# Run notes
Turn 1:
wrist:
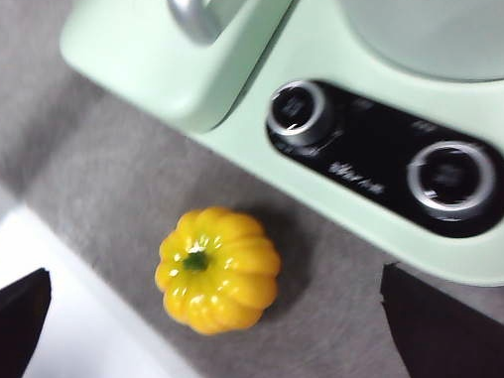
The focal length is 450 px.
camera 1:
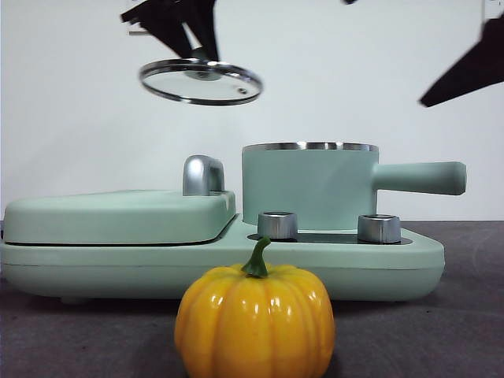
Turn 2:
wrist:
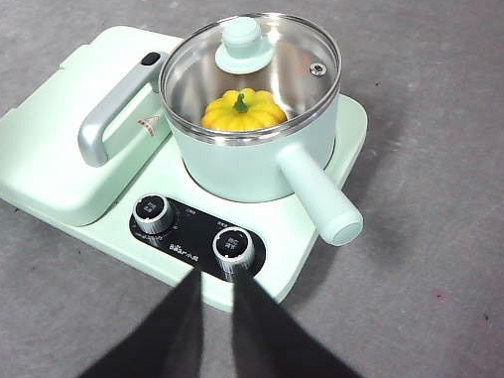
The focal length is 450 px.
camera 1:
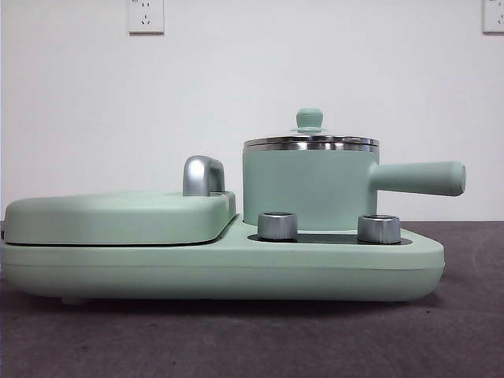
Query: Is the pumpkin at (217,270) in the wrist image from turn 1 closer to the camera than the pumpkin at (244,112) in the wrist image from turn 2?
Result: yes
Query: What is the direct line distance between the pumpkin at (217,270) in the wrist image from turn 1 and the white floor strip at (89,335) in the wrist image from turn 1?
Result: 166 mm
